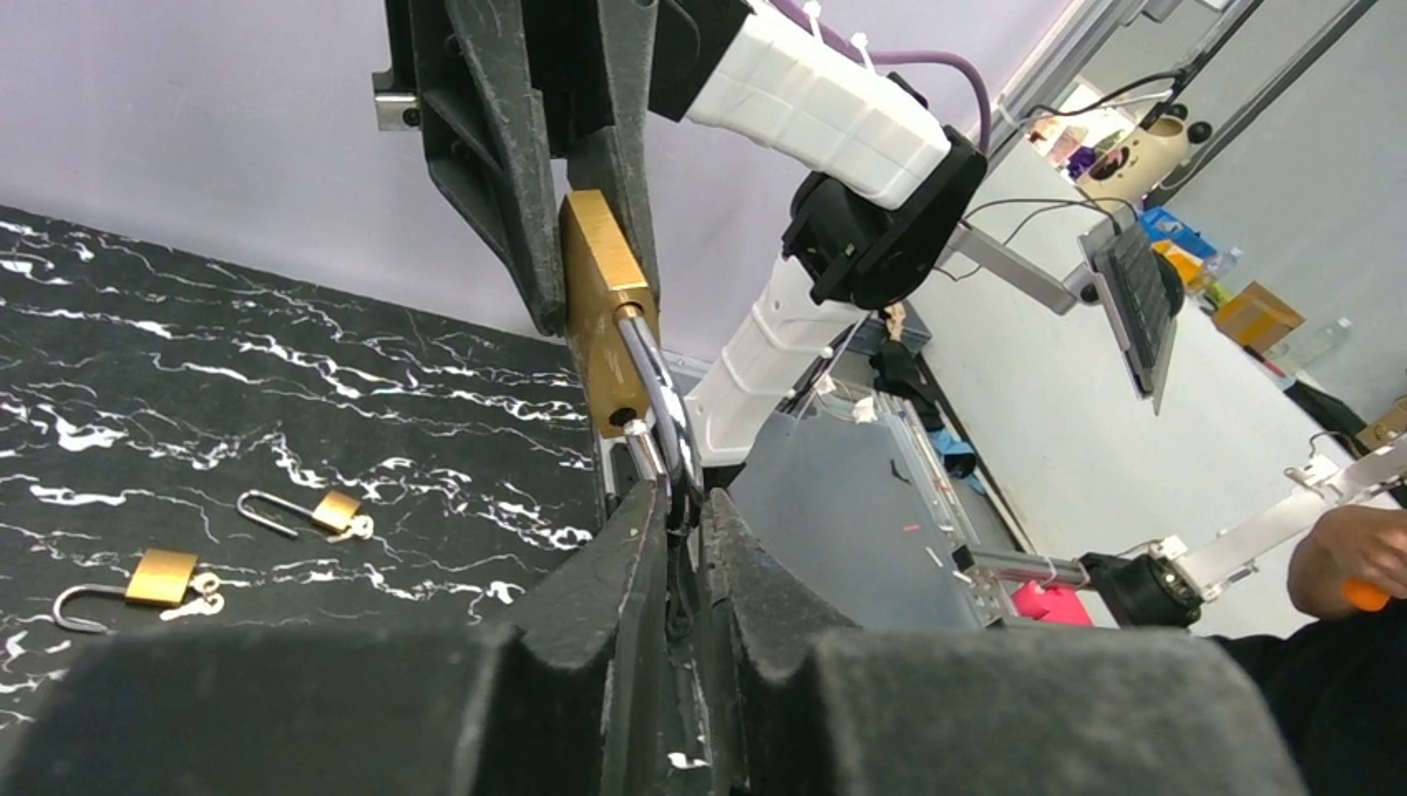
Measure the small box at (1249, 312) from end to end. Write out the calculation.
Actual span ≈ 17.1 cm
Edges: (1234, 297), (1278, 340)
Span in pixels = √((1278 − 1234)² + (340 − 297)²) = 62 px
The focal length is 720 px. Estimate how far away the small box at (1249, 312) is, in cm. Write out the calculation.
Depth = focal length × actual span ÷ span in pixels = 720 × 17.1 ÷ 62 = 198.6 cm
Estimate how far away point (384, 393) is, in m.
0.686
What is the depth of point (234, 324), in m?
0.656
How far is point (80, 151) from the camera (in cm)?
63.3
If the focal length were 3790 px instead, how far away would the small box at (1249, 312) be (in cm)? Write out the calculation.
Depth = focal length × actual span ÷ span in pixels = 3790 × 17.1 ÷ 62 = 1045.3 cm
